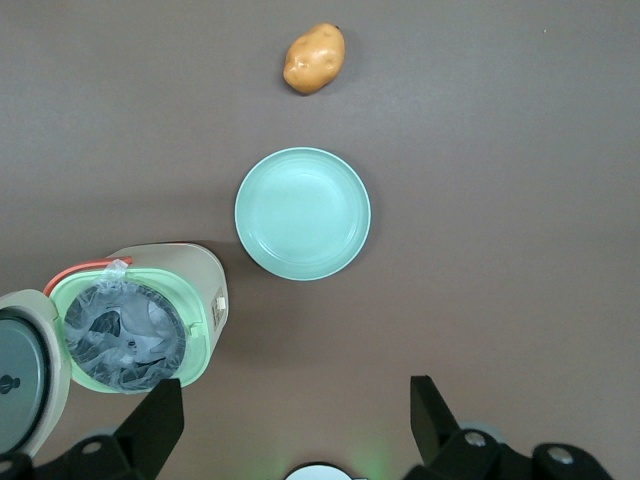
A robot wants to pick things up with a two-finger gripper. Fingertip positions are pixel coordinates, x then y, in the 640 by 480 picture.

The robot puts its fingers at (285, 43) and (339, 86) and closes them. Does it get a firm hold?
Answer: Yes

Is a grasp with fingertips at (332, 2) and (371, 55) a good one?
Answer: No

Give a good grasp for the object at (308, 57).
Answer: [[296, 32], [332, 90]]

